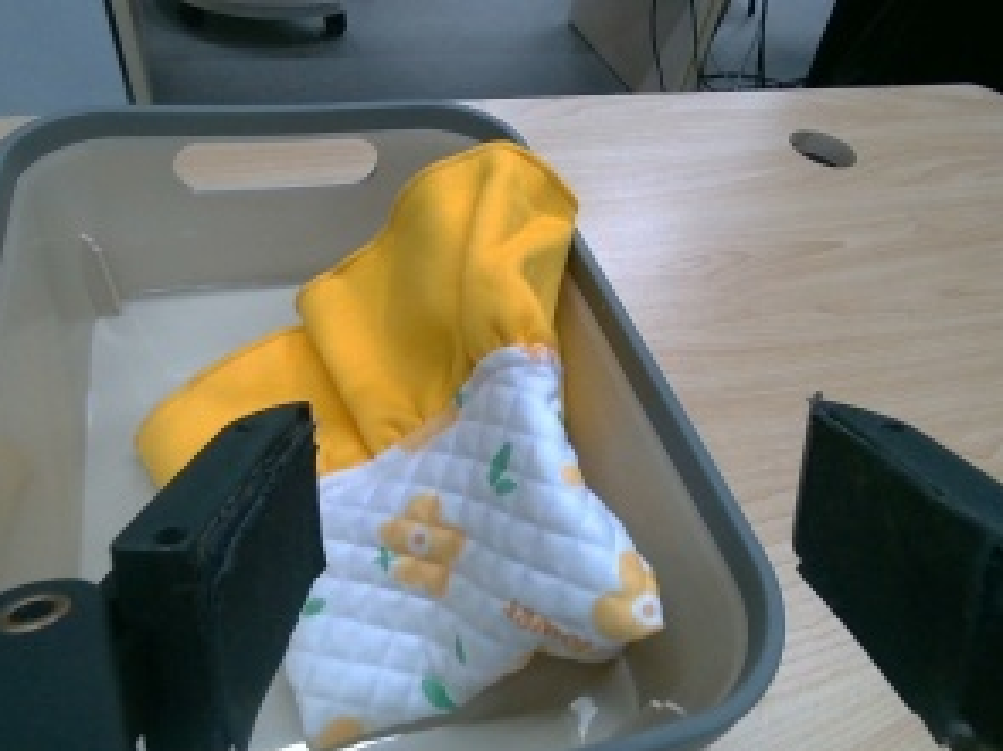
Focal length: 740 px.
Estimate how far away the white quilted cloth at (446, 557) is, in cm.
22.9
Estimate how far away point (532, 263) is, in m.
0.231
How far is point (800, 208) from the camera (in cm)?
47.1
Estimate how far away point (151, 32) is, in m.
1.585
